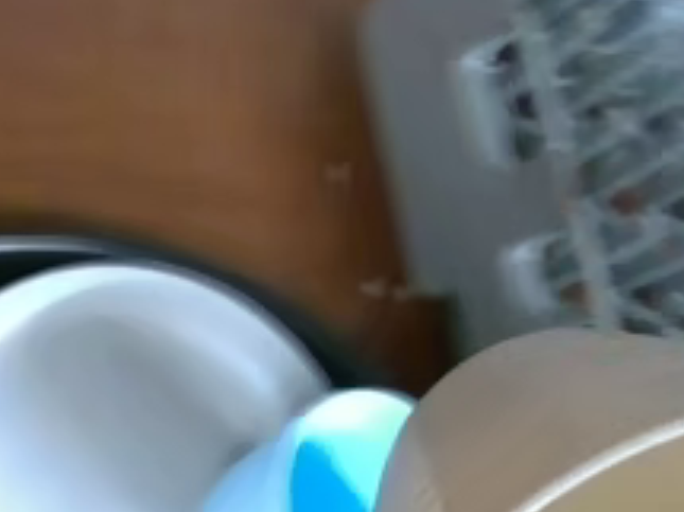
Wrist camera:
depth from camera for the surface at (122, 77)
46.0cm
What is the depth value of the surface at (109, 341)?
40.1cm
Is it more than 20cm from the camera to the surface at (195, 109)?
yes
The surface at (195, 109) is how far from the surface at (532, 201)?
15.7cm
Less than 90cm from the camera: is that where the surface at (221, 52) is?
yes
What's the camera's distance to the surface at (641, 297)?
46.4cm
